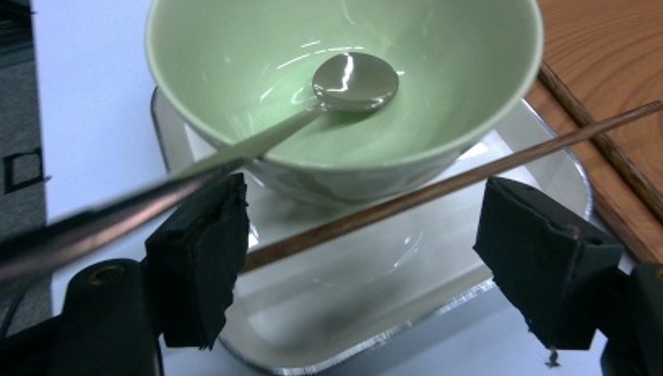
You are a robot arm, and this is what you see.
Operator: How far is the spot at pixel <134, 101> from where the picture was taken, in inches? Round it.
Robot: 7 in
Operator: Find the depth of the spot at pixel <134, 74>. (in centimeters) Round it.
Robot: 19 cm
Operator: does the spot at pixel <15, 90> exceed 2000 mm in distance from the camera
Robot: no
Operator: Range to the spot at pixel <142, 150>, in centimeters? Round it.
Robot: 17 cm
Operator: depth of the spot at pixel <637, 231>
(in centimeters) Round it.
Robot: 14 cm
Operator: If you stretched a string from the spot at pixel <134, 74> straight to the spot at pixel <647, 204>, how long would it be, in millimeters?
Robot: 253 mm
